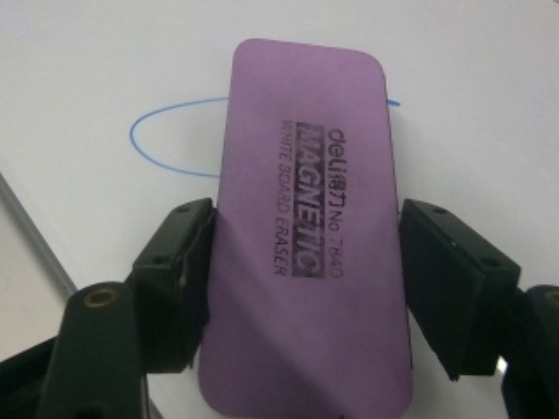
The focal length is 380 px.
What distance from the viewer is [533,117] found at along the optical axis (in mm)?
152

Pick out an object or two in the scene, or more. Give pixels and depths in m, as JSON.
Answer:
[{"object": "blue scribble", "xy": [161, 145], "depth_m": 0.150}, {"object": "purple eraser", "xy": [304, 217], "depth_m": 0.093}]

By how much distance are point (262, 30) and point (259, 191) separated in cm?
11.2

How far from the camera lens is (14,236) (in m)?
0.14

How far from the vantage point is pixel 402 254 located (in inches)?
3.72

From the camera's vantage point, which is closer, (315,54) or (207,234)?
(207,234)

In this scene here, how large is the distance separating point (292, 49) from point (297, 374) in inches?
3.65

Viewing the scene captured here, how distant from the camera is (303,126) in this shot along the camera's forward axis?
10.3cm

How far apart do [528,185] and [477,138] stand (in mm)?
25

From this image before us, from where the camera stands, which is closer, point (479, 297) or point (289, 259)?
point (479, 297)

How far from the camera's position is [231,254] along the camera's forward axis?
0.292 feet

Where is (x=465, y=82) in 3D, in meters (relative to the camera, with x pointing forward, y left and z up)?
(0.159, -0.077, 0.053)

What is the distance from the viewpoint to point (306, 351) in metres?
0.08

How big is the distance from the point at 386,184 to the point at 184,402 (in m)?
0.08

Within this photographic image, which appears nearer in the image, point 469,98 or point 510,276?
point 510,276

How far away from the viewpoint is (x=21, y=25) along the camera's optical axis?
0.18 metres

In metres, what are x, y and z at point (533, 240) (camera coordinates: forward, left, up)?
(0.132, -0.087, -0.011)

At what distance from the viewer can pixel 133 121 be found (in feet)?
0.51
